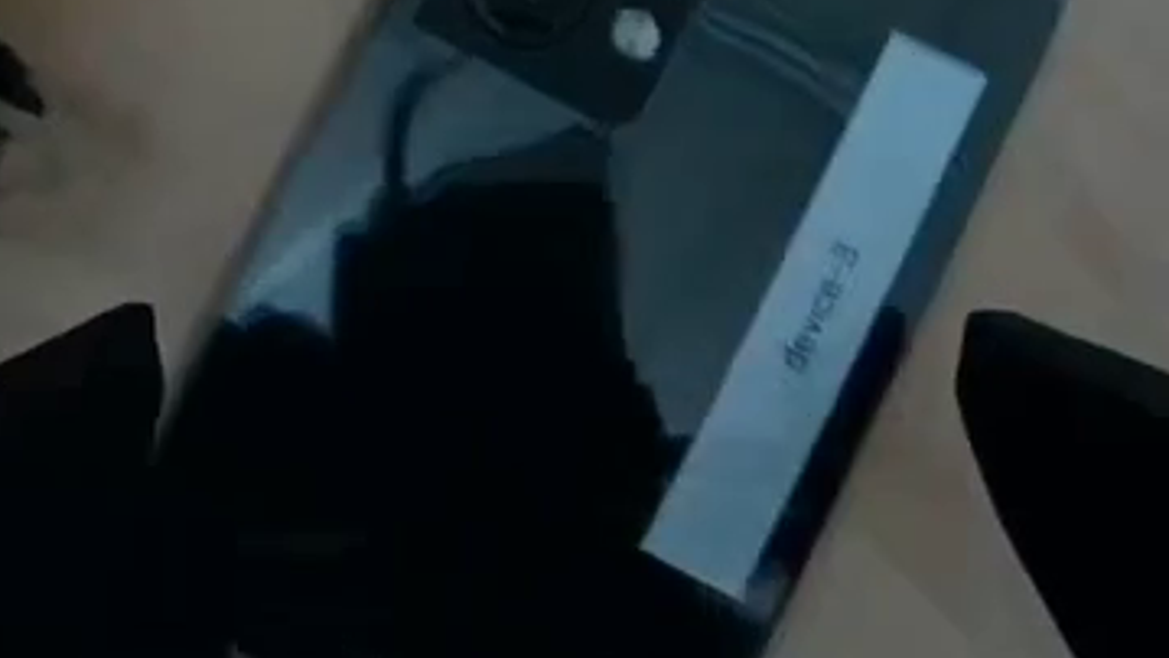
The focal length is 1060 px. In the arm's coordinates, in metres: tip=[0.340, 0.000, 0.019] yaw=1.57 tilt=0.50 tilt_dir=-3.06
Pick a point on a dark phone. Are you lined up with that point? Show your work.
Dark phone: at (659, 236)
Going straight down, the gripper lands at: (543, 350)
Gap right in the picture ~ 0.015 m
Gap up in the picture ~ 0.015 m
Picture right, in the arm's axes = (cos(yaw), sin(yaw)) = (cos(1.57), sin(1.57)) = (0.001, 1.000)
Picture up, in the arm's axes = (-sin(yaw), cos(yaw)) = (-1.000, 0.001)
Move = gap right * picture right + gap up * picture up = 0.015 * (0.001, 1.000) + 0.015 * (-1.000, 0.001) = (-0.015, 0.015) m
Target = tip + move = (0.340, 0.000) + (-0.015, 0.015) = (0.325, 0.015) m
Length of the move = sqrt((-0.015)**2 + 0.015**2) = 0.021 m
Lined up (within 0.02 m)? 0.021 >= 0.02, so no
